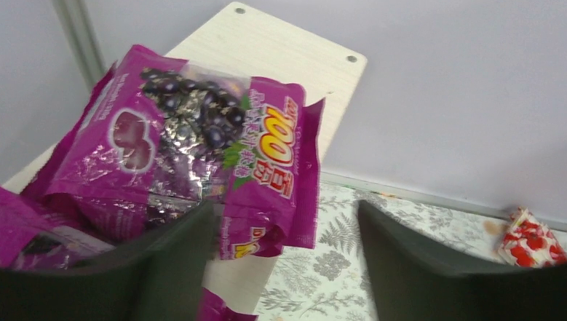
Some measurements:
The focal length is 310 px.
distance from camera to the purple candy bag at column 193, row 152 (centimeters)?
approx. 19.0 cm
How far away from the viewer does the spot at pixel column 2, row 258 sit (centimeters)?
approx. 13.7 cm
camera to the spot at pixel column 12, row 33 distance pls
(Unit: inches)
approx. 15.2 in
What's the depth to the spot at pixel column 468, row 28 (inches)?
approx. 16.7 in
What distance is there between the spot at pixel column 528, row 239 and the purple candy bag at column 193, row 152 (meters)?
approx. 0.796 m
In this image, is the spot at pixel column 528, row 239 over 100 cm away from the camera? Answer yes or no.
no
